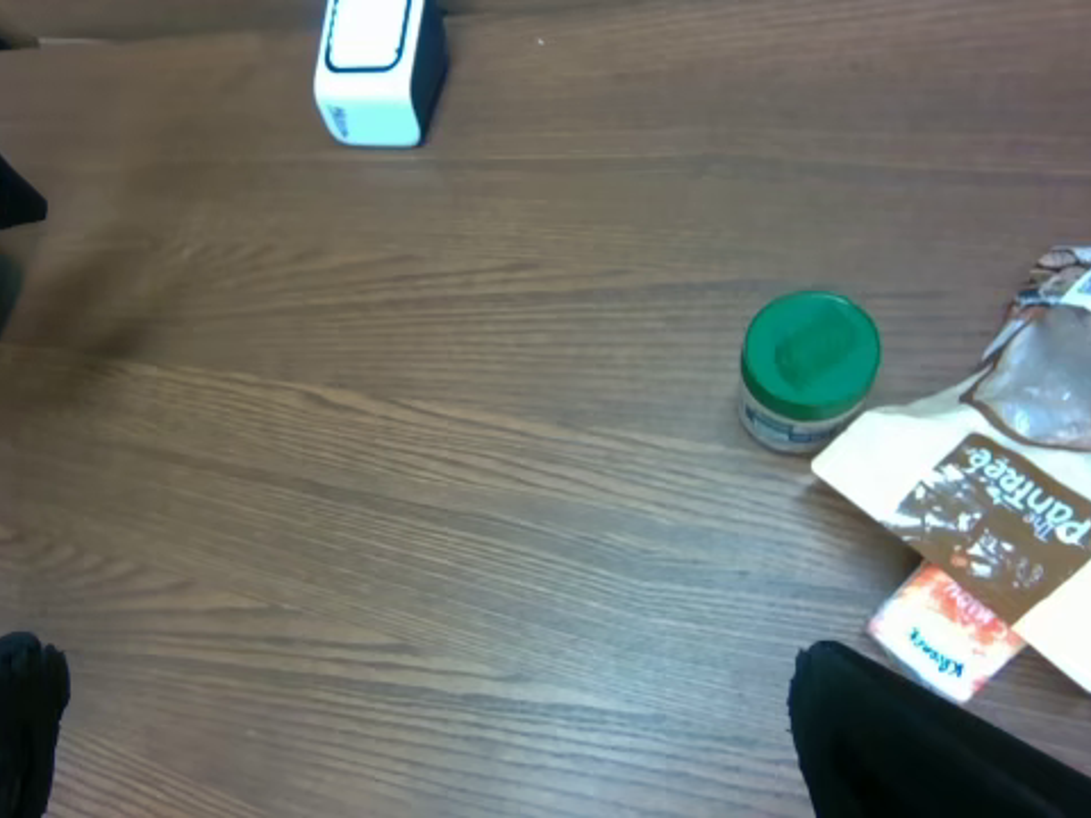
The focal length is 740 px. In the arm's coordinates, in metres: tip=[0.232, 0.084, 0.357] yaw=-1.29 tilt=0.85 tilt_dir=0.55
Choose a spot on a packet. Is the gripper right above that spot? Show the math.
Packet: pixel (1010, 473)
Spot straight below the gripper: (631, 699)
Gap right in the image ≈ 0.188 m
Gap up in the image ≈ 0.100 m
Image right, in the arm's axes = (cos(yaw), sin(yaw)) = (cos(-1.29), sin(-1.29)) = (0.277, -0.961)
Image up, in the arm's axes = (-sin(yaw), cos(yaw)) = (0.961, 0.277)
Move = gap right × image right + gap up × image up = 0.188 × (0.277, -0.961) + 0.100 × (0.961, 0.277) = (0.148, -0.153) m
Goal = tip + move = (0.232, 0.084) + (0.148, -0.153) = (0.380, -0.069) m
Length of the move = √(0.148² + (-0.153)²) = 0.213 m
Lined up (within 0.02 m)? 0.213 ≥ 0.02, so no
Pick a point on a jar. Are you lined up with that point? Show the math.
Jar: pixel (814, 344)
Spot straight below the gripper: (631, 699)
Gap right in the image ≈ 0.111 m
Gap up in the image ≈ 0.170 m
Image right, in the arm's axes = (cos(yaw), sin(yaw)) = (cos(-1.29), sin(-1.29)) = (0.277, -0.961)
Image up, in the arm's axes = (-sin(yaw), cos(yaw)) = (0.961, 0.277)
Move = gap right × image right + gap up × image up = 0.111 × (0.277, -0.961) + 0.170 × (0.961, 0.277) = (0.194, -0.060) m
Goal = tip + move = (0.232, 0.084) + (0.194, -0.060) = (0.426, 0.024) m
Length of the move = √(0.194² + (-0.060)²) = 0.203 m
Lined up (within 0.02 m)? 0.203 ≥ 0.02, so no
